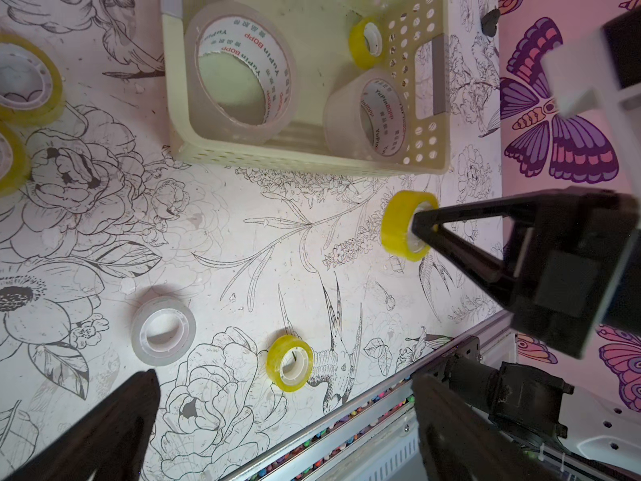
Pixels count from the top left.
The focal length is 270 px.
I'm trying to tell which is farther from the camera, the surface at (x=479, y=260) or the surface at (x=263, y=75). surface at (x=263, y=75)
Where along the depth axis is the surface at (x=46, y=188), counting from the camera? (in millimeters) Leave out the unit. 158
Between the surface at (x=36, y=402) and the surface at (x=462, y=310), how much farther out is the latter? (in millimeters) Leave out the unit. 374
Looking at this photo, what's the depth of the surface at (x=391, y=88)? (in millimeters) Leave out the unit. 310
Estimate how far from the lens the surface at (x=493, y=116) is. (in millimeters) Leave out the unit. 601
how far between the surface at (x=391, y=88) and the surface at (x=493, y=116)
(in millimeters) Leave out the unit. 407
